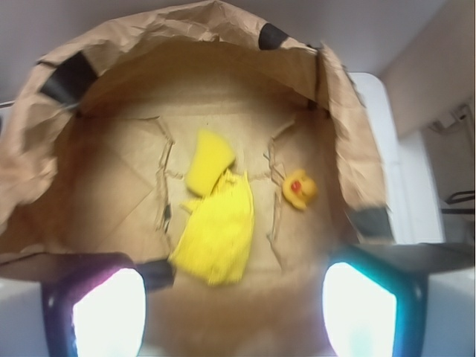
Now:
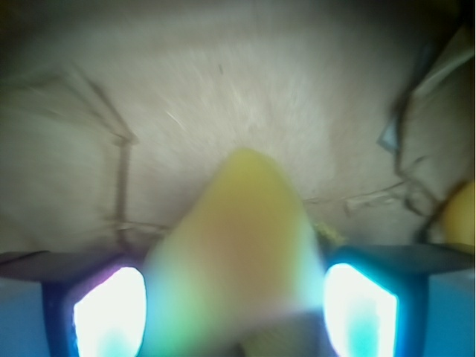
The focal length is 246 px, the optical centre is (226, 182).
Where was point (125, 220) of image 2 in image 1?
[166, 169]
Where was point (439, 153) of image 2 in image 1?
[288, 161]
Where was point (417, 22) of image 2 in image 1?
[286, 111]
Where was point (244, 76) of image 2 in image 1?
[215, 126]
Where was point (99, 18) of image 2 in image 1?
[169, 102]
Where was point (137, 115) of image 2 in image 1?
[176, 135]
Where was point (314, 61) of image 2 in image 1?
[240, 124]
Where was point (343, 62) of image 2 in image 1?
[251, 125]
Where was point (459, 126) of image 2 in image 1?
[300, 151]
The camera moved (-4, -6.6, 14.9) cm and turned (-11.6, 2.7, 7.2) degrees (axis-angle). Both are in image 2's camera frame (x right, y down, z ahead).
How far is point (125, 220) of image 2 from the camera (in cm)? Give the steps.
In image 1: (166, 169)
Lens distortion: small
With the camera's turn undone = (166, 169) rotated by (11.6, -2.7, -7.2) degrees = (147, 126)
Shift in y = 126 - 220 = -94 px
Pixels from centre = 126 - 182 = -56 px
Depth = (focal length * move down - pixels from centre * move ahead) / shift = (246 * (-6.6) - (-56) * 14.9) / (-94) = (-1623.6 - (-834.4)) / (-94) = -789.2 / (-94) = 8.4 cm
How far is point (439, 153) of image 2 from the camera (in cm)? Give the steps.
In image 1: (288, 161)
Lens distortion: too large to triangulate
Depth: about 9.1 cm
